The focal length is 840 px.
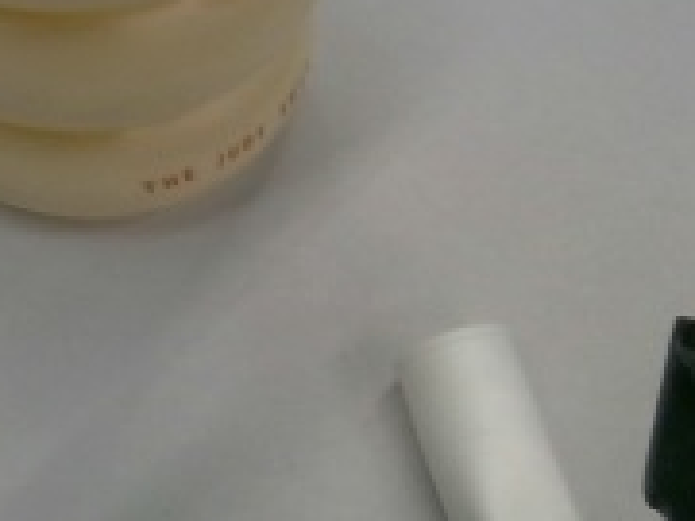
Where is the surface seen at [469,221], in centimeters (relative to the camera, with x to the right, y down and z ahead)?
(2.8, -0.9, 21.4)

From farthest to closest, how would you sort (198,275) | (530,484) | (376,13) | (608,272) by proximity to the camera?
1. (376,13)
2. (608,272)
3. (198,275)
4. (530,484)

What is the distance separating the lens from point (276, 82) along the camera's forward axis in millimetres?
186

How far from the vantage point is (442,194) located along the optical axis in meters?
0.217

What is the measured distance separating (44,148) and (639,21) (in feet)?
0.571

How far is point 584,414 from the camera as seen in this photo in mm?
195

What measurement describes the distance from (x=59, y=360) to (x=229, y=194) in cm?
5.9

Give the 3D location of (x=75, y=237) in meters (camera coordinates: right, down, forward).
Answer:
(-0.064, -0.006, 0.191)

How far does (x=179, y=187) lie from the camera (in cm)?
18.1

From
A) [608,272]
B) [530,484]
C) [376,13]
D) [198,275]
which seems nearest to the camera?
[530,484]

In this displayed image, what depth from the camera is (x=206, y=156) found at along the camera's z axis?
17.9 centimetres

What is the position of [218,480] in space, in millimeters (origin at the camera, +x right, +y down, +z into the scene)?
(-27, 46, 171)

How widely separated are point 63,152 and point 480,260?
10.1 cm

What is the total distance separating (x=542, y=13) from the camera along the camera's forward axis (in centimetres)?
25.4

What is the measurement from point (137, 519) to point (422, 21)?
6.15 inches

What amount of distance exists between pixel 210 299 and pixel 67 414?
4.2 centimetres

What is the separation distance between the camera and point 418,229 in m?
0.211

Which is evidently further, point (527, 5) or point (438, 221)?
point (527, 5)

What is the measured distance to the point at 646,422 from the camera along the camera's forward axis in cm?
19.7

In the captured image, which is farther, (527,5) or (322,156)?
(527,5)

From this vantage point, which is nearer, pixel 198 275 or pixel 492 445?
pixel 492 445

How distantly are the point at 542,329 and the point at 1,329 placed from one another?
0.123 meters

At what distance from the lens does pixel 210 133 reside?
0.576 feet
